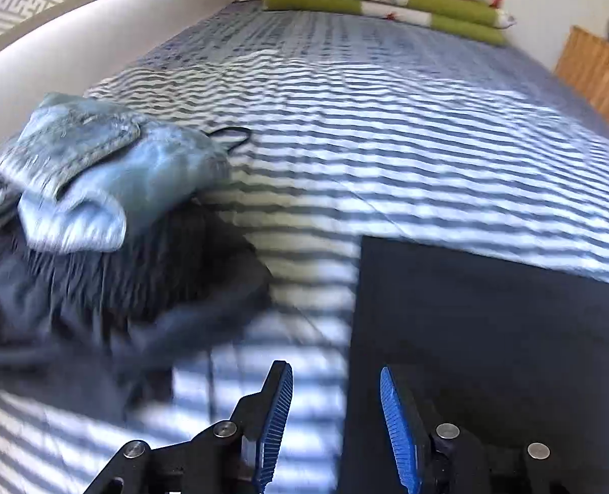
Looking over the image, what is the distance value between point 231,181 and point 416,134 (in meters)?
0.189

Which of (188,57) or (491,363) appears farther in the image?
(188,57)

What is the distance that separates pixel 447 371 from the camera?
148 millimetres

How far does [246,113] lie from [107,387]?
29.0 cm

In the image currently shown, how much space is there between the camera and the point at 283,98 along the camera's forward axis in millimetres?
338

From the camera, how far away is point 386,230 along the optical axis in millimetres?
211

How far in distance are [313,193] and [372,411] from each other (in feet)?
0.520

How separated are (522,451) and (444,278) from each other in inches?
5.64

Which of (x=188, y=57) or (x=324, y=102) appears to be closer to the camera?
(x=324, y=102)

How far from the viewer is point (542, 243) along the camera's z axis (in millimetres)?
205

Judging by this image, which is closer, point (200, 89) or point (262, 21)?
point (200, 89)

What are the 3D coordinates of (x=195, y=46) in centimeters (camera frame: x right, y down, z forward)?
(-26.6, -47.3, 58.4)

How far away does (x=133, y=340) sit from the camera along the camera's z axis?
13.7 cm

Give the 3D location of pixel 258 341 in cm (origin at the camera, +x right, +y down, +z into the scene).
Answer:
(-2.6, 5.1, 16.3)

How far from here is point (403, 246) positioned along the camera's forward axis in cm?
20.2

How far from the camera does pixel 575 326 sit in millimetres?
158

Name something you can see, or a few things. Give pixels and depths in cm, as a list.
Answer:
- striped bed cover (386, 146): 27.6 cm
- black garment (512, 348): 15.3 cm

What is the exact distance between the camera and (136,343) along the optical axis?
0.137 metres
